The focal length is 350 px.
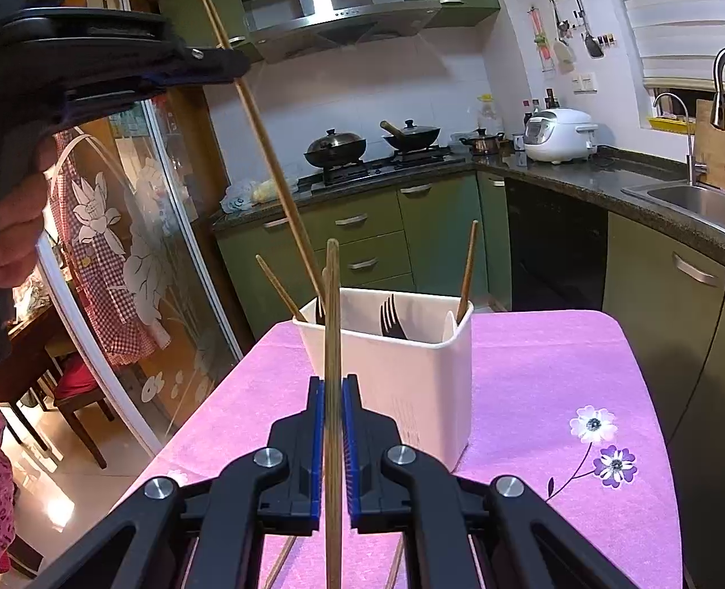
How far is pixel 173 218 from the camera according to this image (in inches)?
48.12

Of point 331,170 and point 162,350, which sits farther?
point 331,170

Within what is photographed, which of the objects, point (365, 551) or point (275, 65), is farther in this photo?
point (275, 65)

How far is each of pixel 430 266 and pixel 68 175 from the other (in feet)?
5.074

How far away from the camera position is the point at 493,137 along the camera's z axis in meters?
1.657

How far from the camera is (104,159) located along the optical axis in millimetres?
778

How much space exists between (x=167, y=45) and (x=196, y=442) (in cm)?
43.6

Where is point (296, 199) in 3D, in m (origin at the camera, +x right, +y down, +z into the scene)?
(-0.292, -0.427, 1.513)

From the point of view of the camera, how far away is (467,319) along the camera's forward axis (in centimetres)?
23.8

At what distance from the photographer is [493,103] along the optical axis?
1.862 m

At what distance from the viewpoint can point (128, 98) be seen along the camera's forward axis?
0.141 metres

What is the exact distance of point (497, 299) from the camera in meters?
1.728

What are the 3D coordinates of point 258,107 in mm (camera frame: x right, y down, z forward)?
(-589, -1115, 1788)

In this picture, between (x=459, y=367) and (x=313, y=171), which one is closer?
(x=459, y=367)

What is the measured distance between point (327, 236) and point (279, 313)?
468mm

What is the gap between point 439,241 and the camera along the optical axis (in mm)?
1664

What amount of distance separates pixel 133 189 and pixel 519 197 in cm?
137.6

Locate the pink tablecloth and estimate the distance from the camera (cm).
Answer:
(557, 385), 35.2 cm
